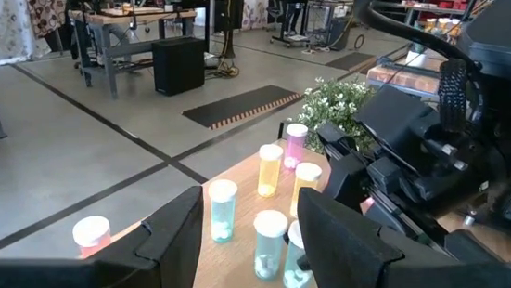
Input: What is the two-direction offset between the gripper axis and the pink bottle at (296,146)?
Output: right 8.0 centimeters, down 8.0 centimeters
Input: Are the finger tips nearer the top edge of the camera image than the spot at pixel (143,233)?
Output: yep
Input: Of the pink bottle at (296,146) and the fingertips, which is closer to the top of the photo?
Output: the pink bottle at (296,146)
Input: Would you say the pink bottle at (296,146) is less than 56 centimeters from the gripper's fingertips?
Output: yep
